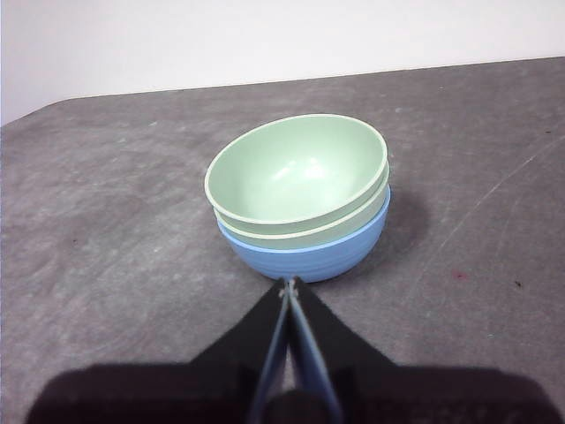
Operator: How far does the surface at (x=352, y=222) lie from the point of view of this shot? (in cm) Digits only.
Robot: 25.3
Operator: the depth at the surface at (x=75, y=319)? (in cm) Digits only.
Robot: 31.8
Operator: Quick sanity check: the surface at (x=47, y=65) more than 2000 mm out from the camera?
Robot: no
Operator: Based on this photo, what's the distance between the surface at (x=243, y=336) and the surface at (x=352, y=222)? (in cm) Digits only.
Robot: 17.2
